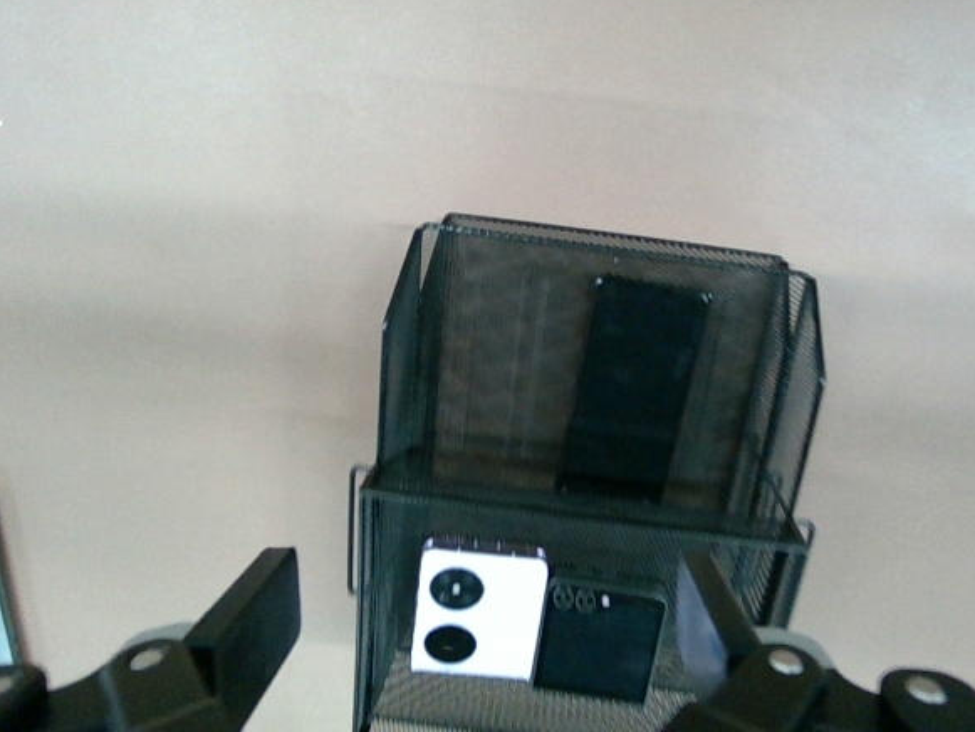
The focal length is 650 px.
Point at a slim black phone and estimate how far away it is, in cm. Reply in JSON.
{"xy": [635, 383], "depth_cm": 48.0}
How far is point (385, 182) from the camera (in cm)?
45.3
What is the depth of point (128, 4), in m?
0.432
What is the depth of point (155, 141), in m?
0.456
